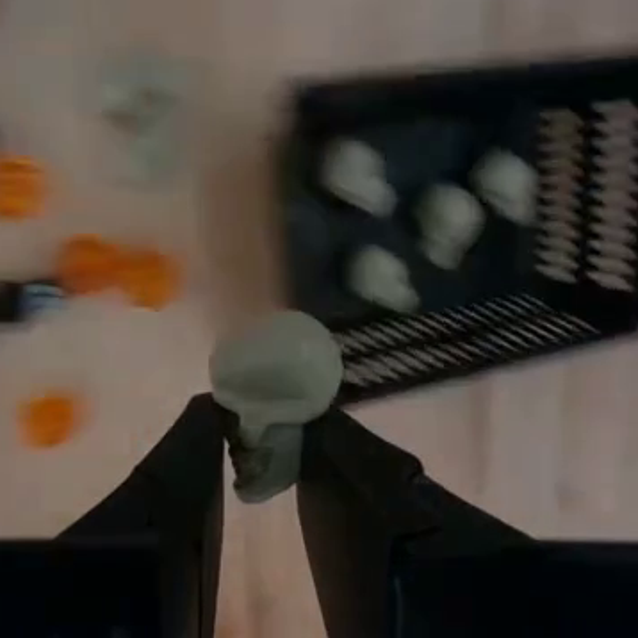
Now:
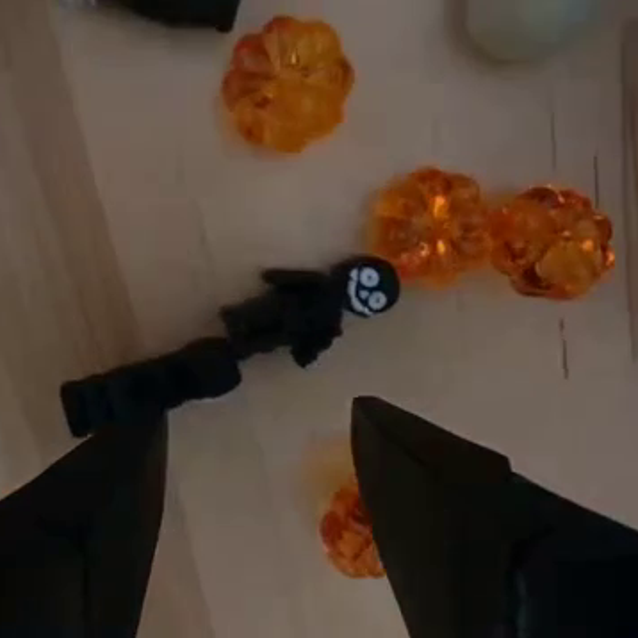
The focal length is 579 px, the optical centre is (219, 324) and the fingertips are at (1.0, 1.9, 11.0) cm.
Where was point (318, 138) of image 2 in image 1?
[32, 212]
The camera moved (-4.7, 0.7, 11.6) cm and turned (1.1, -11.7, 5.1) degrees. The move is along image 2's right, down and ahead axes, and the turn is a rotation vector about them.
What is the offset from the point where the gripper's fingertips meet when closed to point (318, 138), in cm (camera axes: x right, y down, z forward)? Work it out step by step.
In image 1: (32, 212)
Lens distortion: small
With the camera's turn undone = (32, 212) rotated by (-1.1, 11.7, -5.1) degrees = (148, 239)
Parallax in x = 148 − 318 = -170 px
Pixels from centre = 148 − 219 = -71 px
Depth = (focal length × move right − pixels from centre × move ahead) ÷ parallax = (579 × (-4.7) − (-71) × 11.6) ÷ (-170) = (-2721.3 − (-823.6)) ÷ (-170) = -1897.7 ÷ (-170) = 11.2 cm
Right of the camera = (x − centre x) × depth ÷ focal length = (318 − 219) × 11.2 ÷ 579 = 1.9 cm
Down from the camera = (y − centre y) × depth ÷ focal length = (138 − 324) × 11.2 ÷ 579 = -3.6 cm
Offset = (right, down, depth) − fingertips = (1.9, -3.6, 11.2) − (1.0, 1.9, 11.0) = (0.9, -5.5, 0.2) cm
Is that point where the fingertips would close? no
